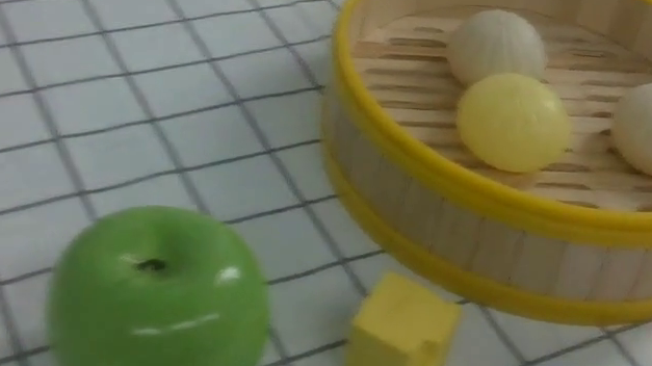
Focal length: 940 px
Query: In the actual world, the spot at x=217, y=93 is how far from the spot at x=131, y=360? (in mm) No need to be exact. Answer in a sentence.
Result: The Euclidean distance from the spot at x=217, y=93 to the spot at x=131, y=360 measures 215 mm.
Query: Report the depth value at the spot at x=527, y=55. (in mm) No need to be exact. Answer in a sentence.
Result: From the lens, the spot at x=527, y=55 is about 479 mm away.
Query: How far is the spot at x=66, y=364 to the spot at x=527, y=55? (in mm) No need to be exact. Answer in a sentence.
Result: The estimated distance from the spot at x=527, y=55 to the spot at x=66, y=364 is 274 mm.
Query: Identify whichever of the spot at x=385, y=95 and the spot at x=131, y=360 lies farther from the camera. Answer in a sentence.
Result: Between the spot at x=385, y=95 and the spot at x=131, y=360, the object deeper in the scene is the spot at x=385, y=95.
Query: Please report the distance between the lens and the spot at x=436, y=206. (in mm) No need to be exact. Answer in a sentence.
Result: The spot at x=436, y=206 lies at roughly 408 mm from the camera.
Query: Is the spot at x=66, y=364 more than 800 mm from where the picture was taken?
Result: nope
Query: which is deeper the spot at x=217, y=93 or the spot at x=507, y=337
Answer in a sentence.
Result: When the spot at x=217, y=93 and the spot at x=507, y=337 are compared by camera distance, the farther is the spot at x=217, y=93.
